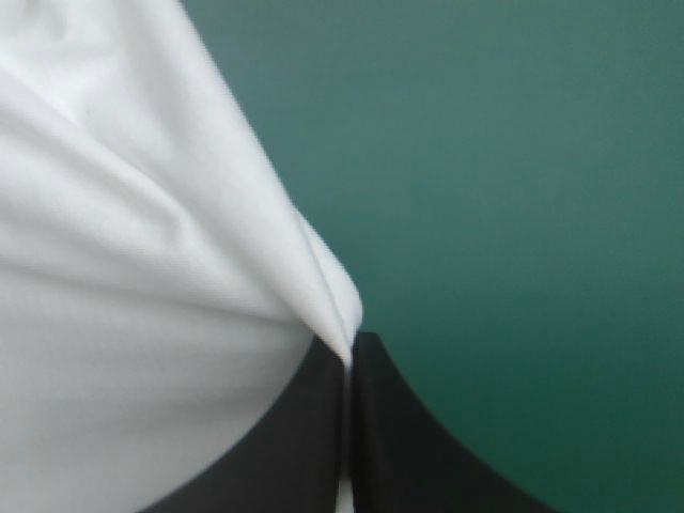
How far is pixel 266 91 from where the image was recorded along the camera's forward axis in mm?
181

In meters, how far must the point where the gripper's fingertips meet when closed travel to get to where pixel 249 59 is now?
0.11

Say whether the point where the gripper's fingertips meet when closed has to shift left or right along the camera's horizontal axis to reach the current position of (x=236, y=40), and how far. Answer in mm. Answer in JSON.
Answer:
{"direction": "left", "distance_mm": 36}

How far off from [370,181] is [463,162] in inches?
1.34

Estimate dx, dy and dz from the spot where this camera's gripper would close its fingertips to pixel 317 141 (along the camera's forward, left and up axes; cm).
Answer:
(6.5, 0.9, 6.4)

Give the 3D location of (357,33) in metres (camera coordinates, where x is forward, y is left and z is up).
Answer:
(0.184, -0.006, 0.069)

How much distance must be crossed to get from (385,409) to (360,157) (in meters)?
0.12

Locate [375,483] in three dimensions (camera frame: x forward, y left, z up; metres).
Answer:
(0.066, -0.004, -0.031)

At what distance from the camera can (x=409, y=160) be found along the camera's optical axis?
0.19m

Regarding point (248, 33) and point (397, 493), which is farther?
point (248, 33)

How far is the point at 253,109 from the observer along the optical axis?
7.11 inches

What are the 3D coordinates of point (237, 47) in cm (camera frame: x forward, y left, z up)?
(17.7, 3.4, 6.1)

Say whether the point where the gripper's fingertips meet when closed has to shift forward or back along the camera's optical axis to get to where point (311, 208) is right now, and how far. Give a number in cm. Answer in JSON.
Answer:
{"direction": "forward", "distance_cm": 6.2}

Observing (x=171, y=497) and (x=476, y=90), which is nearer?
(x=171, y=497)

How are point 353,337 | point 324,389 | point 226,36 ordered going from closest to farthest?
1. point 324,389
2. point 353,337
3. point 226,36

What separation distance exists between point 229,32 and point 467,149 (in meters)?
0.09

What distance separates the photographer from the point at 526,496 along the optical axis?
0.06 metres

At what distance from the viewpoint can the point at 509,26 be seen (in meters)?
0.19

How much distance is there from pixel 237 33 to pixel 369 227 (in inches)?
3.10

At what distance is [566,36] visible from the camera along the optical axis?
19.0 centimetres

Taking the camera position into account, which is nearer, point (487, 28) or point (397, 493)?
point (397, 493)

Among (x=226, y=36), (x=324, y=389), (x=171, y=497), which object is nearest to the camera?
(x=171, y=497)

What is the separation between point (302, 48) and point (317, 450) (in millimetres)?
142

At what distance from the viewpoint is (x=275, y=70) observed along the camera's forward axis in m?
0.18

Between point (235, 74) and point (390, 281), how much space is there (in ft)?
0.29

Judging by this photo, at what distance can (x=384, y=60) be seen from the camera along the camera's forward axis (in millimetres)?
187

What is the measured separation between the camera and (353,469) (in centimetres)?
10.4
